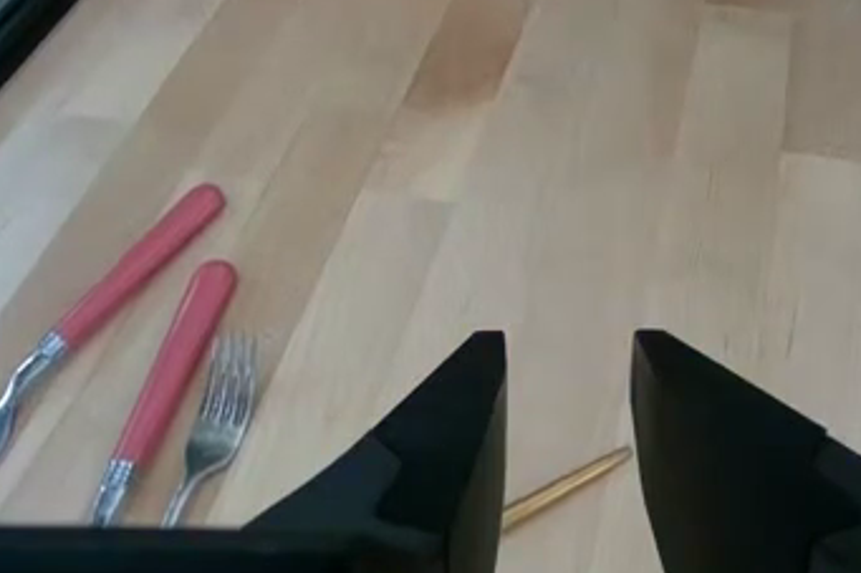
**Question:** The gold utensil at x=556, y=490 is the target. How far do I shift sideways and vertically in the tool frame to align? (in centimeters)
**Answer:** right 1.4cm; down 13.6cm

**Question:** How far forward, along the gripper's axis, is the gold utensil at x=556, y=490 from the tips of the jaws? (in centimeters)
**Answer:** 14.6cm

